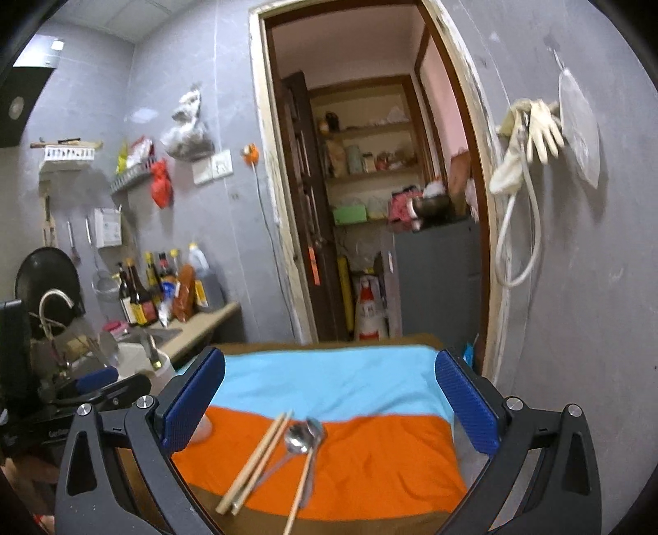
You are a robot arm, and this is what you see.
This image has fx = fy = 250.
Input: Find the depth of the point at <249, 434>. Round it. Tell me briefly.
Output: Looks like 29 centimeters.
Input: Let me know the depth of the point at <198, 144>. Round it. Answer in a sentence.
Output: Its depth is about 70 centimeters.
Input: Of the point at <228, 302> and the point at <424, 212>, which has the smaller depth? Answer in a sentence.
Output: The closer one is the point at <228, 302>.
Input: The point at <445, 299> further away than the point at <512, 276>?
Output: yes
Input: Camera distance of the point at <184, 315>? Round it. Tell me briefly.
Output: Somewhere near 76 centimeters.
